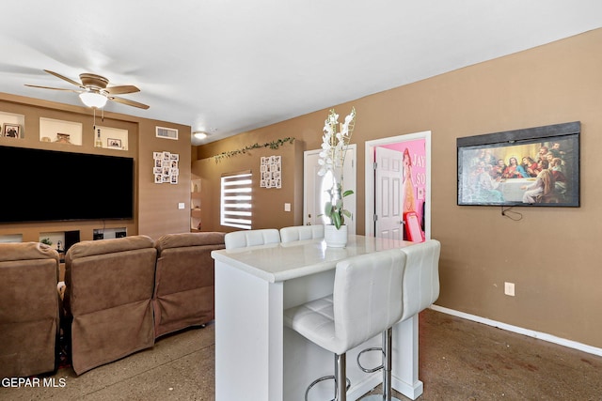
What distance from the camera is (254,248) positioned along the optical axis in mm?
1755

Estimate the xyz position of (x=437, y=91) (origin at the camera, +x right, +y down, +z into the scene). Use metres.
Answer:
(1.57, -1.25, 3.27)

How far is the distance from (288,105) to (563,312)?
397 cm

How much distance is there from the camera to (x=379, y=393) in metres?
1.88

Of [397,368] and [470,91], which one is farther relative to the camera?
[470,91]

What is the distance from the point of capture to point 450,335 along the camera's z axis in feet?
8.75

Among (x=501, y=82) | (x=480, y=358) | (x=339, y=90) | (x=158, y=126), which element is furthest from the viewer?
(x=158, y=126)

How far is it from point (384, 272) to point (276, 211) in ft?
13.0

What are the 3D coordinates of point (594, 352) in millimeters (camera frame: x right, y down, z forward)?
(2438, 1264, 2363)

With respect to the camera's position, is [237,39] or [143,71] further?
[143,71]

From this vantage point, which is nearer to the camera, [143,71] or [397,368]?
[397,368]

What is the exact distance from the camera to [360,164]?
159 inches

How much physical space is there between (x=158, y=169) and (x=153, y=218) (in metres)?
0.90

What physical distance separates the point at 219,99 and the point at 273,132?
55.5 inches

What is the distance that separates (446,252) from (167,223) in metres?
4.67

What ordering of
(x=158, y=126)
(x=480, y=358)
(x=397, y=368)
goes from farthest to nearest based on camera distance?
1. (x=158, y=126)
2. (x=480, y=358)
3. (x=397, y=368)

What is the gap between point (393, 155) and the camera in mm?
4152

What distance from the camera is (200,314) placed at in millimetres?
2689

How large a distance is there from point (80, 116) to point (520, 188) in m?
6.13

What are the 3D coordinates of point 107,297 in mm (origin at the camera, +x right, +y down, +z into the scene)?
(-1432, 718, 2111)

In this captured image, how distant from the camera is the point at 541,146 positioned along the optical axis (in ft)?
8.43

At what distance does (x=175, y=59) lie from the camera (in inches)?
115

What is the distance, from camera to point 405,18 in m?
2.24
